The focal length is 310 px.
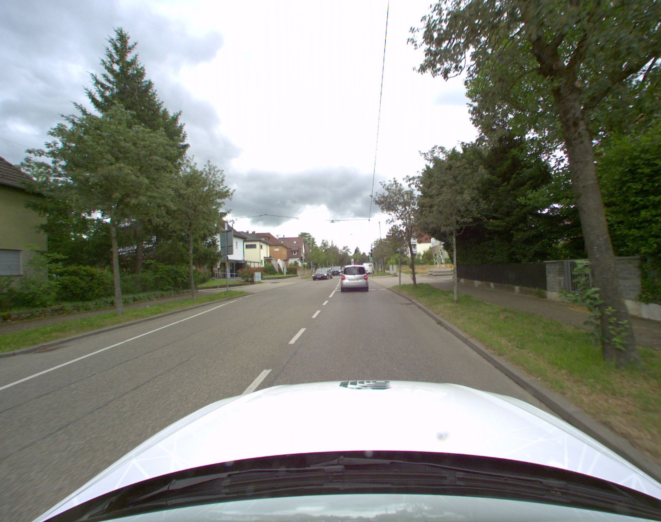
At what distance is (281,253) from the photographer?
239ft

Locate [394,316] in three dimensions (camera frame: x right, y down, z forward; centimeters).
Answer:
(192, 162, 895)

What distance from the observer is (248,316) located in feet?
33.0

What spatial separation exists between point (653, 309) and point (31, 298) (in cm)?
1824

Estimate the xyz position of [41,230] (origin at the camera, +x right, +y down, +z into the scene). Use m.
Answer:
(-17.39, -1.82, 20.64)

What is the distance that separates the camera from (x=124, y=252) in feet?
62.1

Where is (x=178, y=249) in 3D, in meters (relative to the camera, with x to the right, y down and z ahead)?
(-8.61, -0.64, 18.66)

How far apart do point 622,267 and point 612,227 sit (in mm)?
1069

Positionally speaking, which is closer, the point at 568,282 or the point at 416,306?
the point at 568,282

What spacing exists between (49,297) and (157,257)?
709cm

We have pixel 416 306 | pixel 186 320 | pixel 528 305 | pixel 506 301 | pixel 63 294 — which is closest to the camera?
pixel 528 305

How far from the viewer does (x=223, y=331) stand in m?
7.84

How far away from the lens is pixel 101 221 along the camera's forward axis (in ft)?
53.4

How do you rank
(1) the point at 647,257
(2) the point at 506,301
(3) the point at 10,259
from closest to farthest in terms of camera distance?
(1) the point at 647,257 → (2) the point at 506,301 → (3) the point at 10,259

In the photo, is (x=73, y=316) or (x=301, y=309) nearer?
(x=301, y=309)

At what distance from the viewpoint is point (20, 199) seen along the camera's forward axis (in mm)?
19518

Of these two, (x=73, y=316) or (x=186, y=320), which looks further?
(x=73, y=316)

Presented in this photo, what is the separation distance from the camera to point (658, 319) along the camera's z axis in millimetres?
5480

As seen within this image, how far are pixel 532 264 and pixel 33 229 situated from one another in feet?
87.3

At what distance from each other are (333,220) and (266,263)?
36.0 metres

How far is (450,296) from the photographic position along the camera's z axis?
11.1 m

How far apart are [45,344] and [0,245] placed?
1562 cm

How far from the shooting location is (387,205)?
16.2 metres
